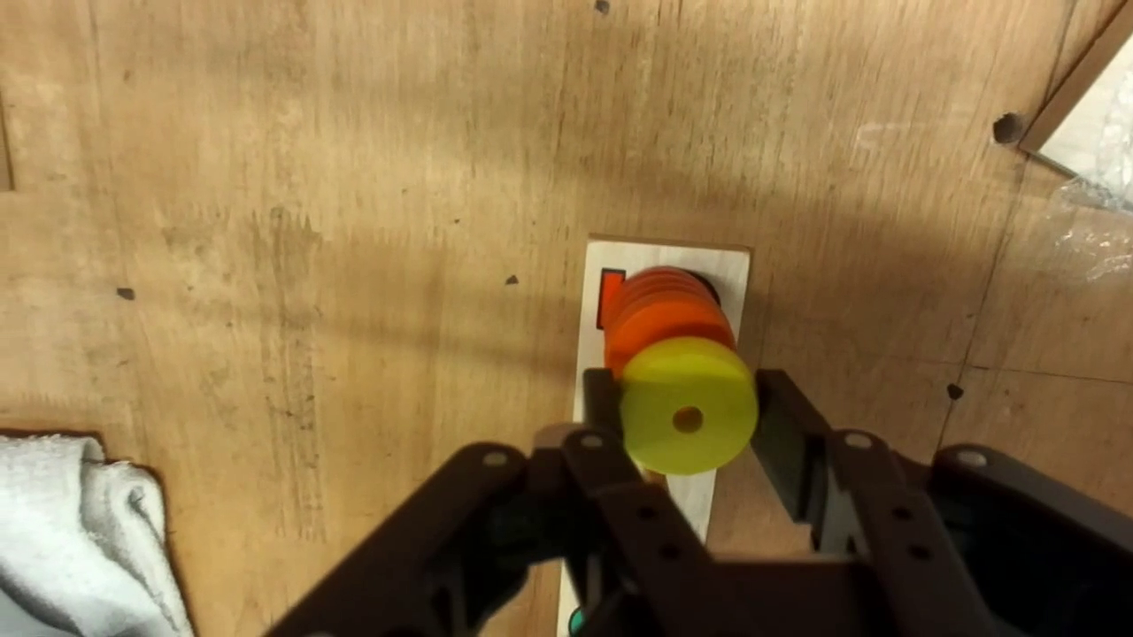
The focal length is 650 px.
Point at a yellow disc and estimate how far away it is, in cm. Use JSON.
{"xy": [690, 410], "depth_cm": 17.1}
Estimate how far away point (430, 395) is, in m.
0.244
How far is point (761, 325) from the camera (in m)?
0.229
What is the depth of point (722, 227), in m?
0.219
